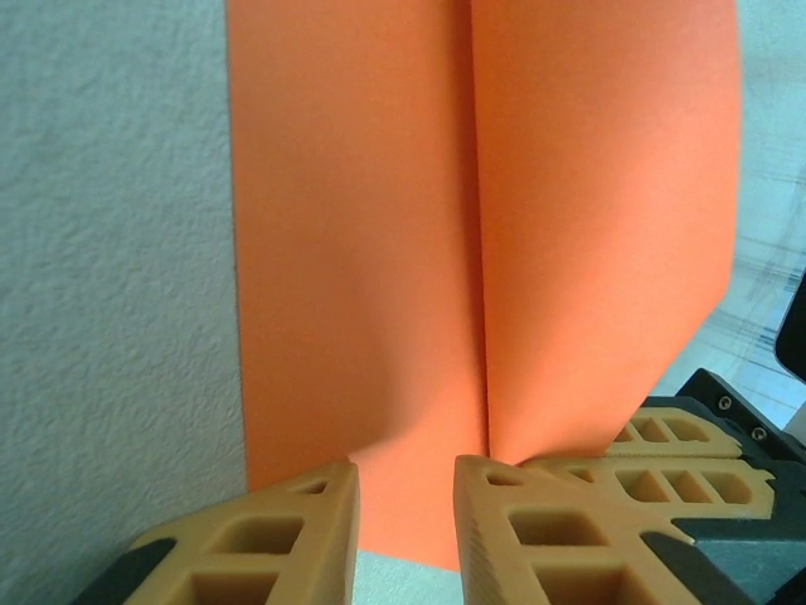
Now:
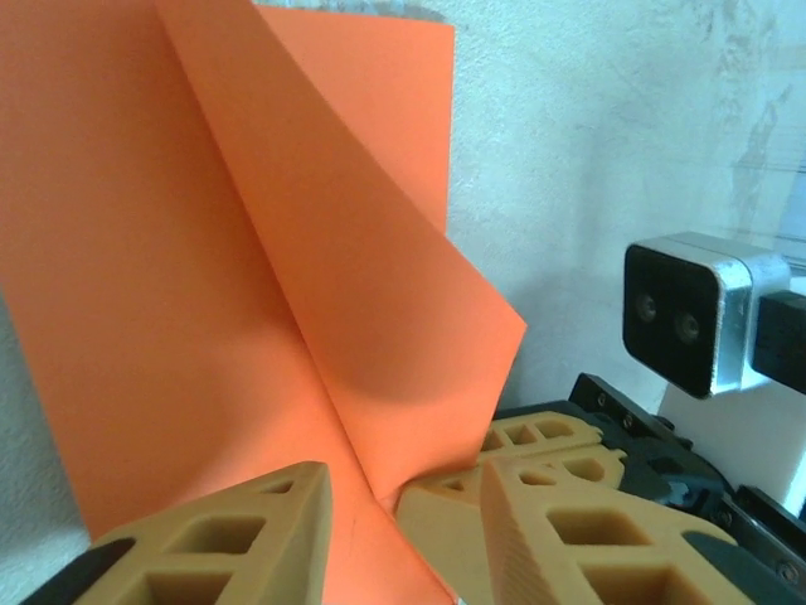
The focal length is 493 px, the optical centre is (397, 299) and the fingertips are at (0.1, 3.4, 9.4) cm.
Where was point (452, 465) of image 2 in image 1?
[578, 451]
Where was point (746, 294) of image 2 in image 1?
out of view
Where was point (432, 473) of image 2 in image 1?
[553, 456]
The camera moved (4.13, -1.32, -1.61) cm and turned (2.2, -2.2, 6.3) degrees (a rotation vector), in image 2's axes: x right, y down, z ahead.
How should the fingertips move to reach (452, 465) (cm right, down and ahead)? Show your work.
Same point in image 1: (578, 451)
Lens distortion: small
Corrected for the turn = (578, 451) rotated by (-2.2, 2.2, -6.3) degrees = (619, 452)
Disparity in x = 619 - 452 = 167 px
Pixels from centre = 619 - 397 = 222 px
Depth = (focal length × move right - pixels from centre × move ahead) / disparity = (493 × 4.13 - 222 × (-1.61)) / 167 = (2036.09 - (-357.42)) / 167 = 2393.51 / 167 = 14.3 cm
Right of the camera = (x - centre x) × depth / focal length = (452 - 397) × 14.3 / 493 = 1.6 cm
Down from the camera = (y - centre y) × depth / focal length = (465 - 299) × 14.3 / 493 = 4.8 cm
Offset = (right, down, depth) - fingertips = (1.6, 4.8, 14.3) - (0.1, 3.4, 9.4) = (1.5, 1.4, 4.9) cm
Would closing now pinch that exact spot? no
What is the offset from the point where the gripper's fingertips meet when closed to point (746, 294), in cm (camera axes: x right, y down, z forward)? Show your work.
Same point in image 1: out of view, so can't triangulate
Depth ≈ 12.7 cm
Right of the camera = (x - centre x) × depth / focal length = (746 - 397) × 12.7 / 493 = 9.0 cm
Down from the camera = (y - centre y) × depth / focal length = (294 - 299) × 12.7 / 493 = -0.1 cm
Offset = (right, down, depth) - fingertips = (9.0, -0.1, 12.7) - (0.1, 3.4, 9.4) = (8.9, -3.5, 3.3) cm
Would closing now pinch that exact spot? no
